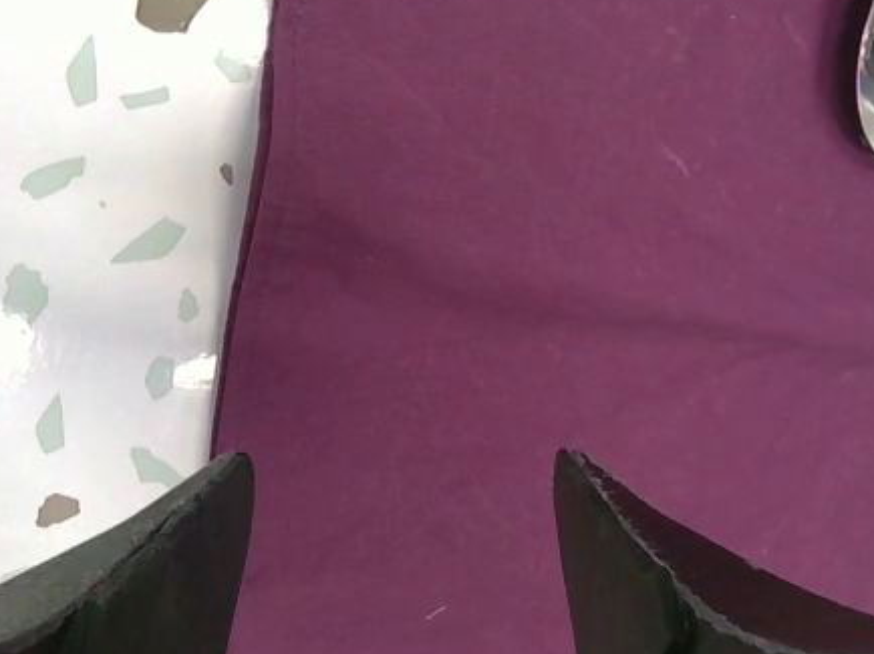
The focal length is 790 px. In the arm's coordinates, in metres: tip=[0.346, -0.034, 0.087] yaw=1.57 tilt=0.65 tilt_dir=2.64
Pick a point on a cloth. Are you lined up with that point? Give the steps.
Cloth: pixel (576, 204)
Spot straight below the gripper: (321, 347)
Error right in the image ≈ 0.076 m
Error up in the image ≈ 0.037 m
Image right, in the arm's axes = (cos(yaw), sin(yaw)) = (cos(1.57), sin(1.57)) = (0.001, 1.000)
Image up, in the arm's axes = (-sin(yaw), cos(yaw)) = (-1.000, 0.001)
Move = error right · image right + error up · image up = 0.076 · (0.001, 1.000) + 0.037 · (-1.000, 0.001) = (-0.037, 0.076) m
New position = tip + move = (0.346, -0.034) + (-0.037, 0.076) = (0.309, 0.042) m
Distance to move = √((-0.037)² + 0.076²) = 0.085 m
Lined up (within 0.02 m)? 0.085 ≥ 0.02, so no
